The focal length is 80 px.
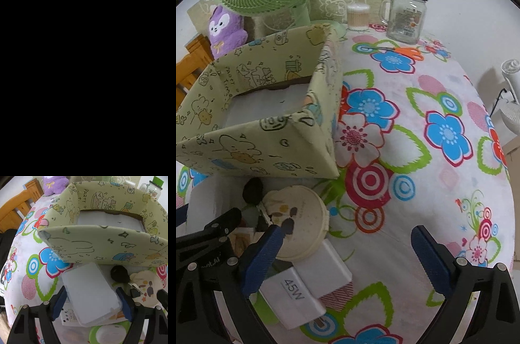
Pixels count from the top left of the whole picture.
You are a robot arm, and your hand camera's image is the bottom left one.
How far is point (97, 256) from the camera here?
10.2cm

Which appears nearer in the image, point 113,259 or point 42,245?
point 113,259

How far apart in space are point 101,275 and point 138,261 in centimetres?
6.2

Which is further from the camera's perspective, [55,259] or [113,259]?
[55,259]

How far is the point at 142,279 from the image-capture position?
0.115 metres

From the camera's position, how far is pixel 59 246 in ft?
0.282

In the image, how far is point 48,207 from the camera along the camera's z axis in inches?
9.18

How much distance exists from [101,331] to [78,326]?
3.8 centimetres

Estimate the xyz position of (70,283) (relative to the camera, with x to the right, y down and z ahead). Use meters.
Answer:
(-0.020, 0.034, 0.113)

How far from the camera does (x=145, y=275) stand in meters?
0.115

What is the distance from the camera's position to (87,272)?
0.117m

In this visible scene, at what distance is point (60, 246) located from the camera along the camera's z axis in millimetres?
85

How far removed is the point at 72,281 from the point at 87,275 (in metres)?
0.026

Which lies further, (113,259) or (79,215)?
(79,215)

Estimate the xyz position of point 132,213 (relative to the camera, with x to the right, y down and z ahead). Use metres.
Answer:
(0.125, -0.130, 0.158)

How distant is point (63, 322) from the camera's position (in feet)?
0.328

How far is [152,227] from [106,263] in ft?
0.462
